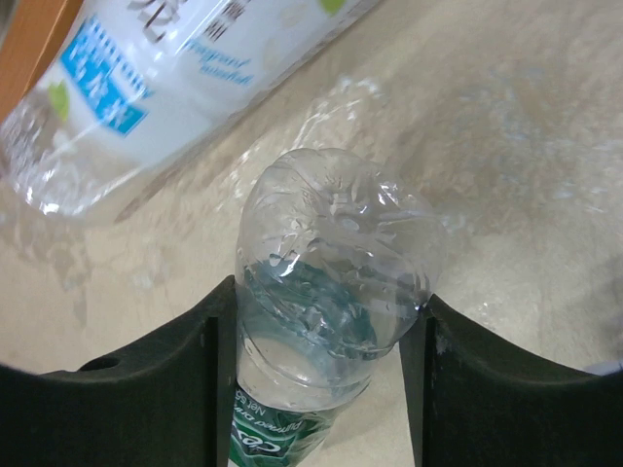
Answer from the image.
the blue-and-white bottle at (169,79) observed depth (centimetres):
13.0
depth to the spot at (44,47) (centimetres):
19.5
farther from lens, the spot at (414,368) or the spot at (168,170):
spot at (168,170)
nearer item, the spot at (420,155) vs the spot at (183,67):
spot at (183,67)
